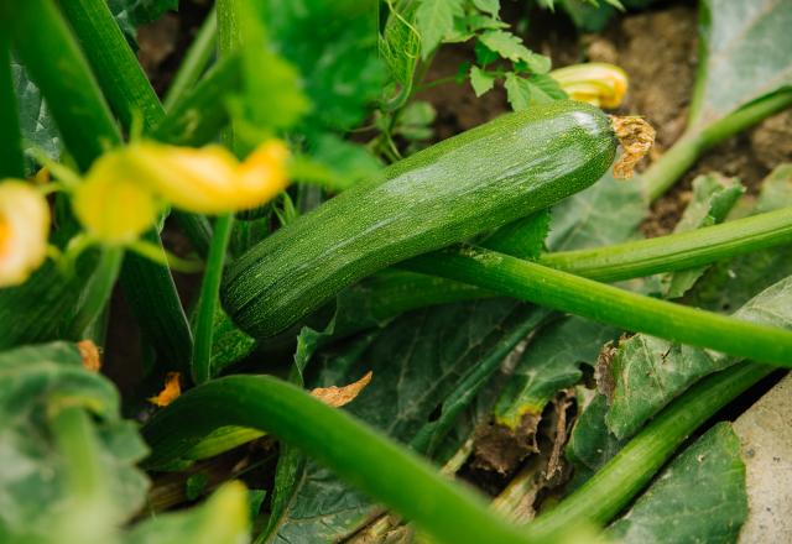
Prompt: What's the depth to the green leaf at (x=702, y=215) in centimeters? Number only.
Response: 81.5

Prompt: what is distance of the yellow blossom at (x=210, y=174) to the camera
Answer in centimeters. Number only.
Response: 47.9

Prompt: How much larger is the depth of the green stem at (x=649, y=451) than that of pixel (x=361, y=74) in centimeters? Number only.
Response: 18.2

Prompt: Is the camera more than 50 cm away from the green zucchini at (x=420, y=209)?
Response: Yes.

